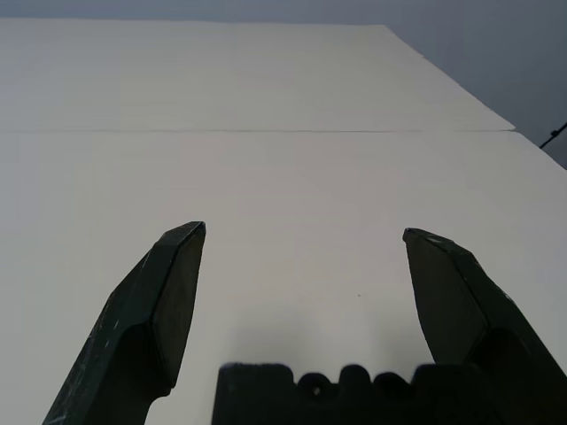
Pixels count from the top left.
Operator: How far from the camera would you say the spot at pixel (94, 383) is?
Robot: 6.0 centimetres
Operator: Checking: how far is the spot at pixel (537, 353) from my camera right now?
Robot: 6.8 centimetres
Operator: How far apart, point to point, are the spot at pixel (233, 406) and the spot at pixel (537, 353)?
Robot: 6.0 centimetres
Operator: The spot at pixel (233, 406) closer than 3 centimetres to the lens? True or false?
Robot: false
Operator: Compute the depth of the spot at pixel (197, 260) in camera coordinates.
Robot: 11.2 centimetres
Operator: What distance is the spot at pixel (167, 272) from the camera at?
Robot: 8.8 centimetres
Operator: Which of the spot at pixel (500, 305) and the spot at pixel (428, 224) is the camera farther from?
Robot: the spot at pixel (428, 224)
